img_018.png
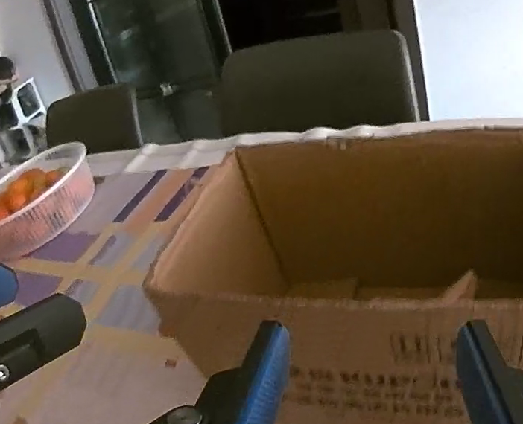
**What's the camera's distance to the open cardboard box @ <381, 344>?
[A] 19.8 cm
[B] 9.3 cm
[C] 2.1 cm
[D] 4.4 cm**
A

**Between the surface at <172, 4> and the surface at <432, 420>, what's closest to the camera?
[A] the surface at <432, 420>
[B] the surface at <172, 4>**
A

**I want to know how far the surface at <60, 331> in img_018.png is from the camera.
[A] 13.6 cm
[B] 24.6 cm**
A

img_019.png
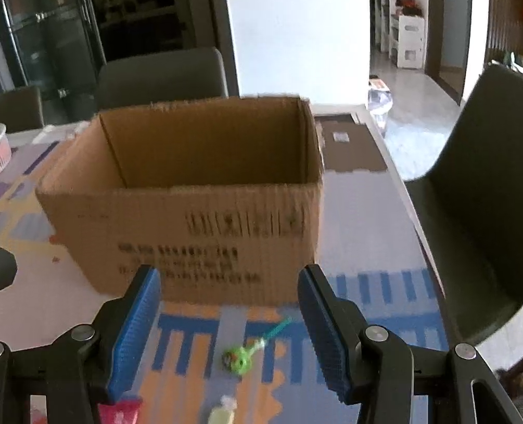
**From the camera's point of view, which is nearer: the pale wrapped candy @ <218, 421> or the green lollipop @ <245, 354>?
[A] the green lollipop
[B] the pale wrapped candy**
B

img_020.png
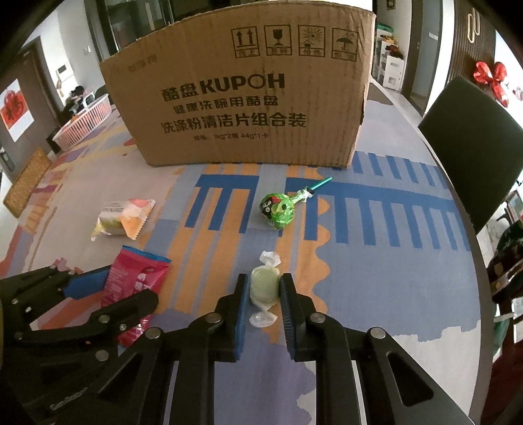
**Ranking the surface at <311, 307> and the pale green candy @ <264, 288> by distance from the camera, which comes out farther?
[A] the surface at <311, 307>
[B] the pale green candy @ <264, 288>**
B

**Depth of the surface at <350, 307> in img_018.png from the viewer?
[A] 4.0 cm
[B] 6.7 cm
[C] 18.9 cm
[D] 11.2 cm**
C

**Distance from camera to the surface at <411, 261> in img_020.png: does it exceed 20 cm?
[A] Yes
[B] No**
B

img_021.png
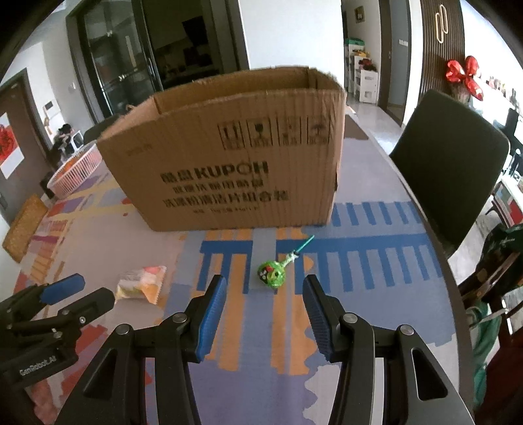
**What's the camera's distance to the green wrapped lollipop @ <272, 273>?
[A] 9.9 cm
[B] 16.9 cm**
B

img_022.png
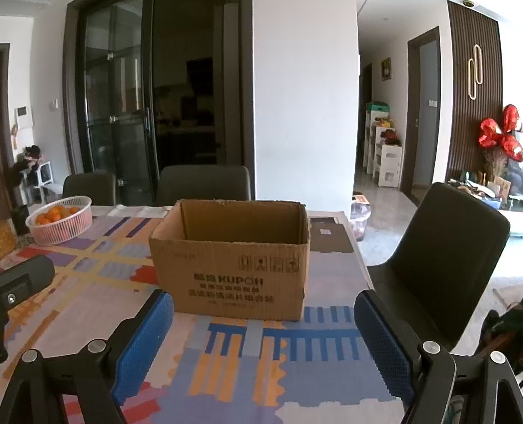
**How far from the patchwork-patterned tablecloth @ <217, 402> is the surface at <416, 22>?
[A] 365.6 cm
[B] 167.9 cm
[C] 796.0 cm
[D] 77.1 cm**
A

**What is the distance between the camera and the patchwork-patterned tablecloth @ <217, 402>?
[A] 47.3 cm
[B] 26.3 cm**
B

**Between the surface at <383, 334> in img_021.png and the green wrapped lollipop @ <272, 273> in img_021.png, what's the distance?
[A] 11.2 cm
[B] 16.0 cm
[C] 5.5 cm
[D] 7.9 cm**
A

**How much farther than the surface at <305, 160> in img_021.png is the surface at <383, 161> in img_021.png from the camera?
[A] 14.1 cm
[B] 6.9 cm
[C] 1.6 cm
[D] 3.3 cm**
A

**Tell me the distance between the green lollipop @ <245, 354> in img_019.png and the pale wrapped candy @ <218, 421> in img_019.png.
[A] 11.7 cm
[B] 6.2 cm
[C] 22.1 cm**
B

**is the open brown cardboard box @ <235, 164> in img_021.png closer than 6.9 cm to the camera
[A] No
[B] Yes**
A

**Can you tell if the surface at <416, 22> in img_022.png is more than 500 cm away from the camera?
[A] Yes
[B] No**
B

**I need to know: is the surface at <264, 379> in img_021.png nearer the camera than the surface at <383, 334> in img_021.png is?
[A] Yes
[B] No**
B

